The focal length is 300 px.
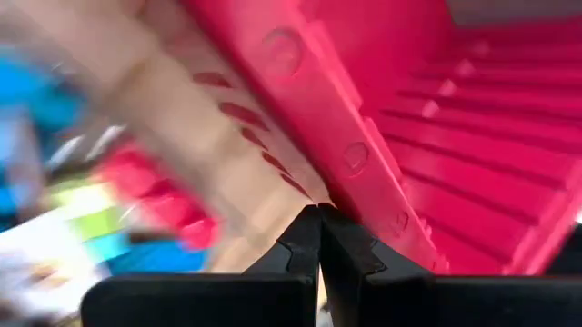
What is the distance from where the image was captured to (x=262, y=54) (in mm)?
69

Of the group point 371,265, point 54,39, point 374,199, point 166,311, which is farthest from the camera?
point 54,39

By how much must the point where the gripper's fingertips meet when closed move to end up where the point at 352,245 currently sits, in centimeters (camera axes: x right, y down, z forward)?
(0.4, 0.0, -3.9)

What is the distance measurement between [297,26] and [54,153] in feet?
0.70

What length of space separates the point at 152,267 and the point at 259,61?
0.26m

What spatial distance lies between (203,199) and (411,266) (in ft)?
0.80

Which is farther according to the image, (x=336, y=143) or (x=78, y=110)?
(x=78, y=110)

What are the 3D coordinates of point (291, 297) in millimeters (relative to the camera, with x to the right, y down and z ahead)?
(0, 15, 34)

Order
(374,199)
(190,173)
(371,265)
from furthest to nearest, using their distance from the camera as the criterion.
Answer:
(190,173) > (374,199) > (371,265)

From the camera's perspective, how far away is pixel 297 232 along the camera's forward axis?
0.08m

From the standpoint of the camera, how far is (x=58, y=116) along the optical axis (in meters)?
0.20

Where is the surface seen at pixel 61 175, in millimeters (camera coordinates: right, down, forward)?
(-165, 7, 207)

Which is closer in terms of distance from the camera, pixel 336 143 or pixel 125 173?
pixel 336 143

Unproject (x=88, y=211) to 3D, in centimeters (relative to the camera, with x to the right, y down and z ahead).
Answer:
(-15.7, 3.5, 22.4)

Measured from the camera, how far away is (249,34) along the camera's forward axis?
0.218 ft

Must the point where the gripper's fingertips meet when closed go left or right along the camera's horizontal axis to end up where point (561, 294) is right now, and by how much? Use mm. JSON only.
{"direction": "right", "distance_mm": 22}

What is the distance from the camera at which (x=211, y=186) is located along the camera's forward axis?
0.28m

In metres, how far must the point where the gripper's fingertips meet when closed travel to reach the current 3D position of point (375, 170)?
0.03

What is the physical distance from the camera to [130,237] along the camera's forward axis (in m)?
0.25

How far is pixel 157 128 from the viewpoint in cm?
23.7

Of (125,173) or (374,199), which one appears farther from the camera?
(125,173)

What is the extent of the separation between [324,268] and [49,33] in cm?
22.2

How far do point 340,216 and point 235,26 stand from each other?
2.34 inches

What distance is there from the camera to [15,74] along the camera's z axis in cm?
17.9

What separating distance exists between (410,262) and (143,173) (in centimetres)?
23.0

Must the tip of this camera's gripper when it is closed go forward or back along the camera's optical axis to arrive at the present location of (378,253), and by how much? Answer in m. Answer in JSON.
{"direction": "back", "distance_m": 0.044}

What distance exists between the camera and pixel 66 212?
0.706 feet
